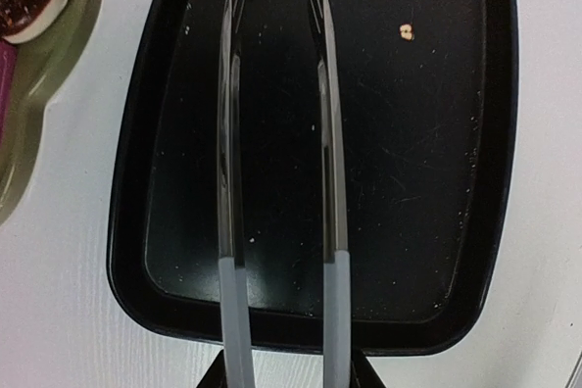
Q: in the end effector's frame, how should the end effector translate to align with the black tray at column 429, row 101? Tell me briefly.
Answer: 0.093 meters right and 0.051 meters up, then it's aligned.
Along the tool's pointing axis, how far past the tip is the black tray at column 429, row 101? Tell me briefly.
Answer: Roughly 0.151 meters ahead of the tips.
